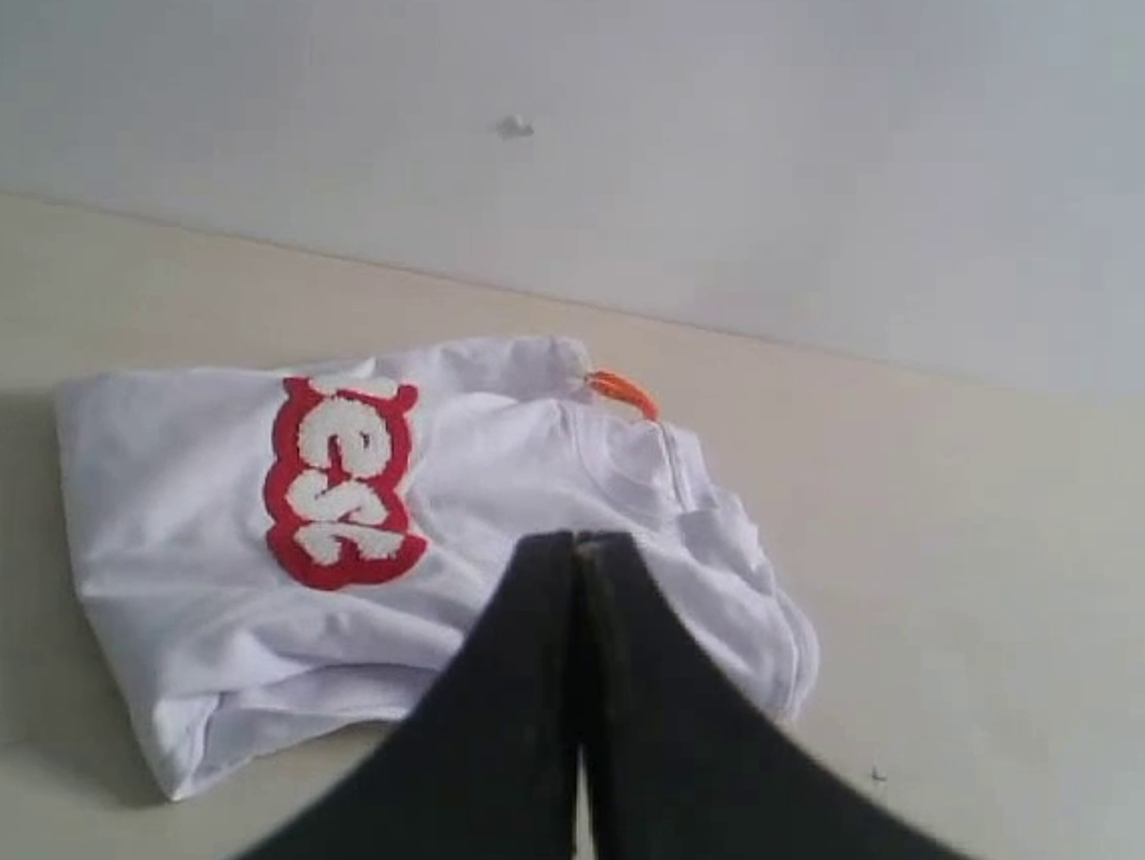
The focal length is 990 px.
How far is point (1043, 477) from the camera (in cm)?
75.7
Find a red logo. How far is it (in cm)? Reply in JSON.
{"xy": [340, 433], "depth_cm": 48.3}
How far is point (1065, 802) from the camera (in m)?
0.485
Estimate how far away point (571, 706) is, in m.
0.094
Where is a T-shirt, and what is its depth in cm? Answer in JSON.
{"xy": [296, 537], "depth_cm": 42.1}
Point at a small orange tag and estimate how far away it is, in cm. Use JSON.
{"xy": [613, 386], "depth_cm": 58.9}
